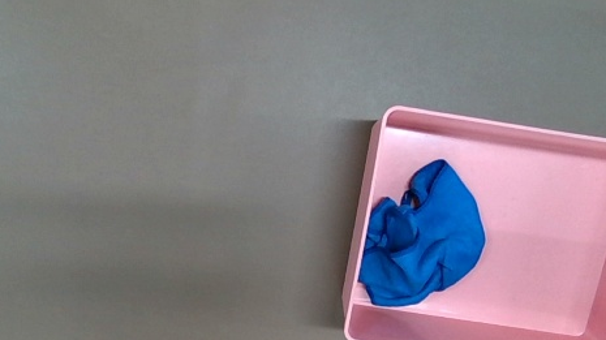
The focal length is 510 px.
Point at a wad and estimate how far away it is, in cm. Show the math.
Location: (425, 235)
Opposite edges: (362, 283), (473, 199)
Size in pixels = √((473 − 362)² + (283 − 199)²) = 139 px
Physical size ≈ 16.1 cm
Depth = focal length × physical size / size in pixels = 510 × 16.1 / 139 = 59.1 cm
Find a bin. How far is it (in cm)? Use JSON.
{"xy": [575, 254], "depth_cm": 60.0}
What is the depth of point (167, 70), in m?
0.576
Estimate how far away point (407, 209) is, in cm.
54.9
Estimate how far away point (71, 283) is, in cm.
62.7
